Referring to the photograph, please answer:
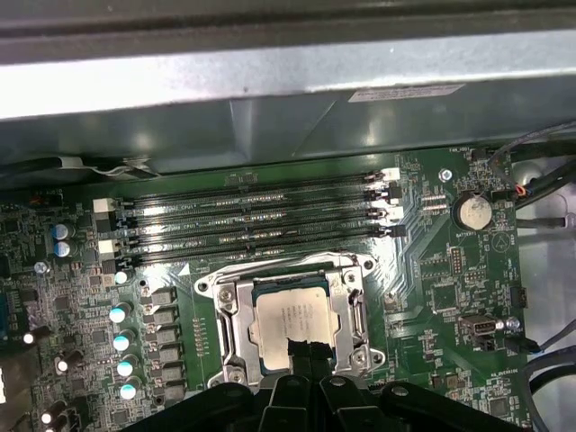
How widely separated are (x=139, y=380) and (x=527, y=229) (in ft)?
0.854

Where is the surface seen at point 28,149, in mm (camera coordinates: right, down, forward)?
(-91, -25, 124)

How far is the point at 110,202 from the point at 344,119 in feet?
0.406

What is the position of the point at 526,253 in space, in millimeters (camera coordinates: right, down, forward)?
(160, 21, 235)

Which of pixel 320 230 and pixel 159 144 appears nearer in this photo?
pixel 159 144

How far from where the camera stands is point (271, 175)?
20.0 cm

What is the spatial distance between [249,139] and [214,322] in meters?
0.111

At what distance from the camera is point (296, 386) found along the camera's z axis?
10.9 cm

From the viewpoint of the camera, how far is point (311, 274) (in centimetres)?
19.9

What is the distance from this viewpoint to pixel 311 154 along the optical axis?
0.602ft

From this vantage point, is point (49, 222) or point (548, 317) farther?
point (548, 317)

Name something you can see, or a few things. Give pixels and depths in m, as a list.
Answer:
- green motherboard (450, 288): 0.215 m

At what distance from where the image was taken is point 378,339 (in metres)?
0.211

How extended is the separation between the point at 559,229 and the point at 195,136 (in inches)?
9.60

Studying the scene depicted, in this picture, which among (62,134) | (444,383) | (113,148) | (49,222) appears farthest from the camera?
(444,383)

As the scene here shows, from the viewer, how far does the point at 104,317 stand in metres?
0.194

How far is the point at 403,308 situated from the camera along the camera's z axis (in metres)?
0.212

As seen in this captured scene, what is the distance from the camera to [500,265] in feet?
0.715
